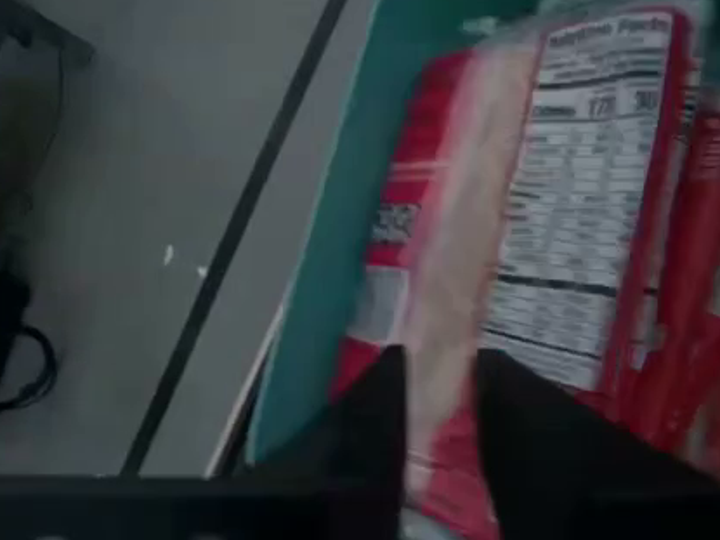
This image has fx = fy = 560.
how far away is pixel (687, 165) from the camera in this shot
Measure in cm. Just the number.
17.7
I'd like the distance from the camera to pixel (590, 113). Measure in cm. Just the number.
16.8
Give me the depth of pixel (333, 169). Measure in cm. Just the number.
19.6
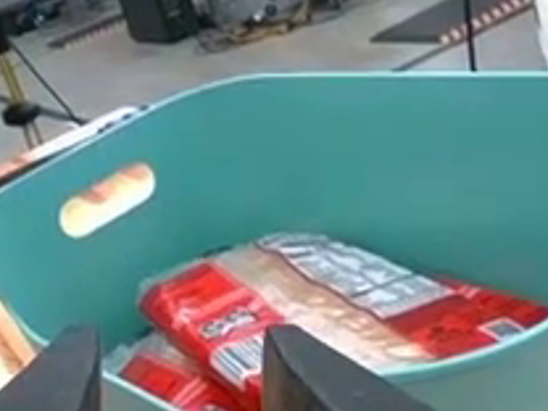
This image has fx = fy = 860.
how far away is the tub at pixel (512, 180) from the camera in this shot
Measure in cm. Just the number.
36.9
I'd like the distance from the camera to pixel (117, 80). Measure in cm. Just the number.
393.8
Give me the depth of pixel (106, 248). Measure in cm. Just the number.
44.3
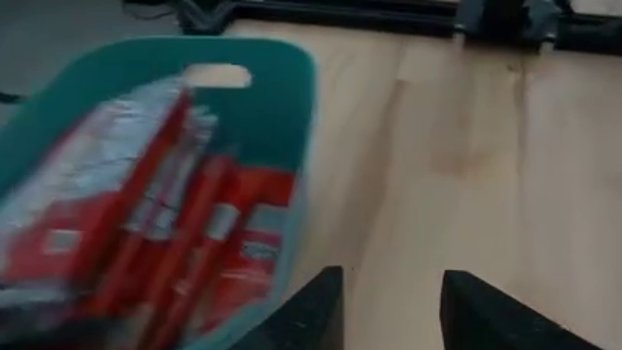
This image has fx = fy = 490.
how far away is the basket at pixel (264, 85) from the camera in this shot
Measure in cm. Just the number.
40.2
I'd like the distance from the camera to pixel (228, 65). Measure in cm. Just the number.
41.1
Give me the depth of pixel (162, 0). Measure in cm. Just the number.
289.4
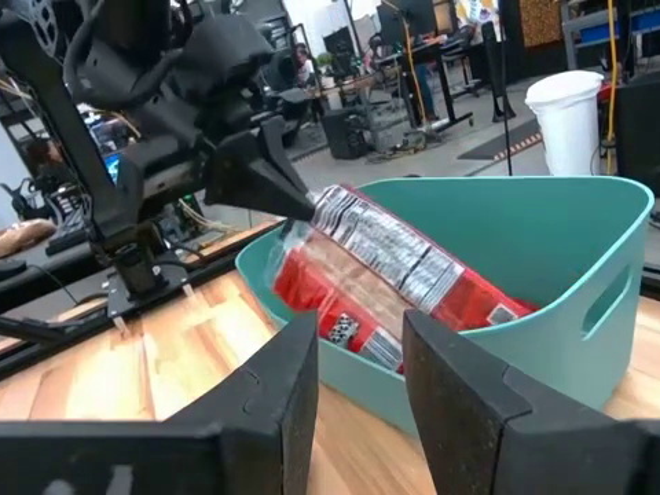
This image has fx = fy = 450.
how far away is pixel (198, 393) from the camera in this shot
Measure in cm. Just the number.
41.5
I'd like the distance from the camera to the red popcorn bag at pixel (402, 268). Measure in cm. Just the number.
27.2
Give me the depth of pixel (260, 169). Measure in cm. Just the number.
31.0
